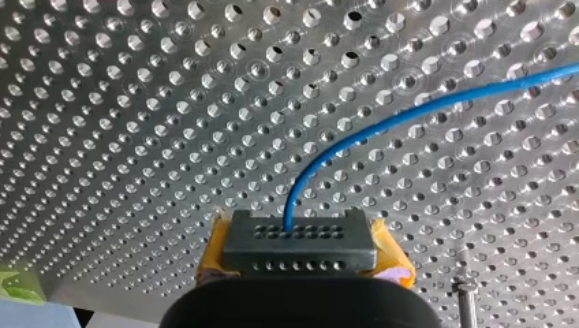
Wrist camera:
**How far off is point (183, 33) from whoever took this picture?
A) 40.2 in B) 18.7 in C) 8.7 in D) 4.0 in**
C) 8.7 in

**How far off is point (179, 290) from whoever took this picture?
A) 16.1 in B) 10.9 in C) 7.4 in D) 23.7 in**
A) 16.1 in

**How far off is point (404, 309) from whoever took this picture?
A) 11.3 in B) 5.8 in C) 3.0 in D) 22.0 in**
C) 3.0 in

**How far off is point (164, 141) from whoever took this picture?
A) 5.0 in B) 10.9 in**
B) 10.9 in

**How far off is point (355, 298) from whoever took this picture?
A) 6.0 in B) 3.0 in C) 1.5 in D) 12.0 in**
B) 3.0 in

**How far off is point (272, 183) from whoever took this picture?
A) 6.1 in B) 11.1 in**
B) 11.1 in

